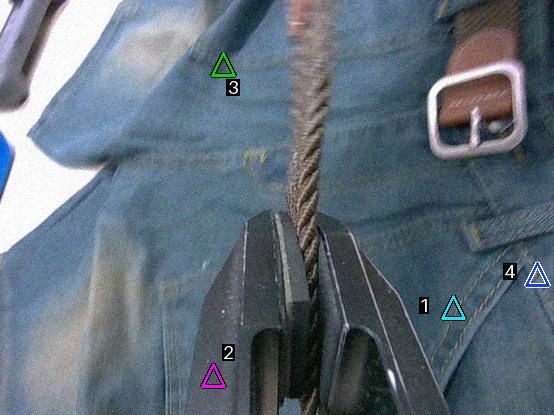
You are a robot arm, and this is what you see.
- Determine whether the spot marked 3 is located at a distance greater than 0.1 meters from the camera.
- yes
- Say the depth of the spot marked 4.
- 0.149 meters
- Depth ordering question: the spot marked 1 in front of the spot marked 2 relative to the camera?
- no
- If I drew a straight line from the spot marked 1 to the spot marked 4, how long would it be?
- 0.038 meters
